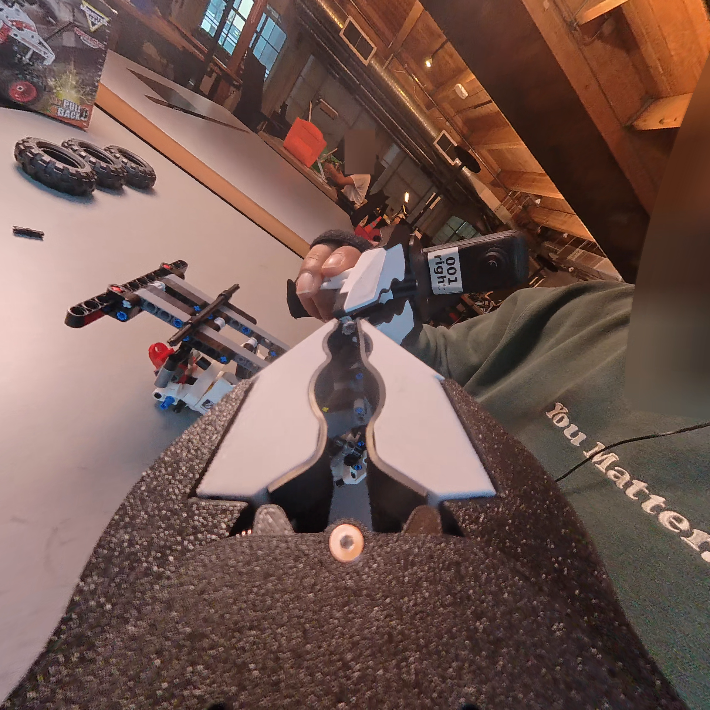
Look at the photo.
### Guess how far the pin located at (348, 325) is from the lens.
14.6 cm

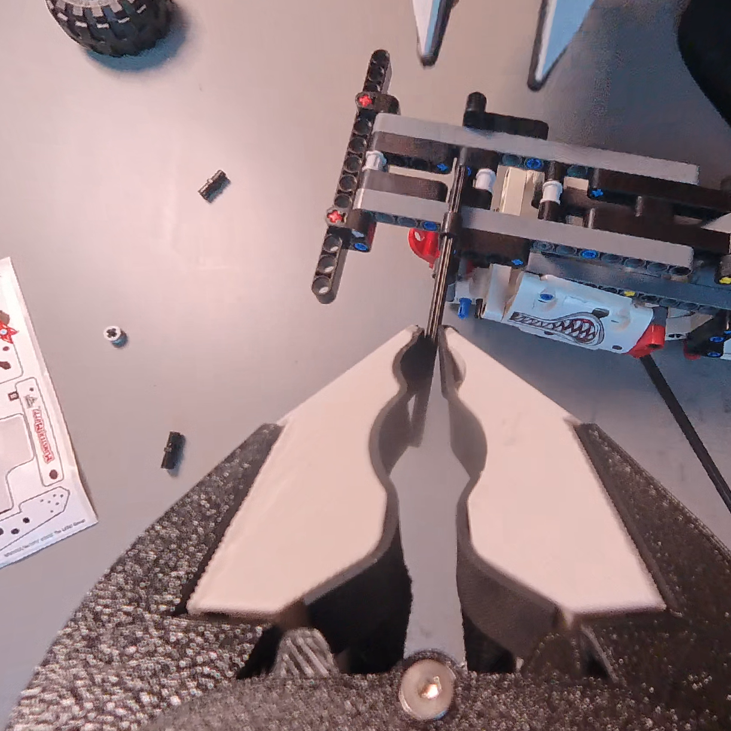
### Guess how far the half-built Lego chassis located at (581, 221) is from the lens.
16.5 cm

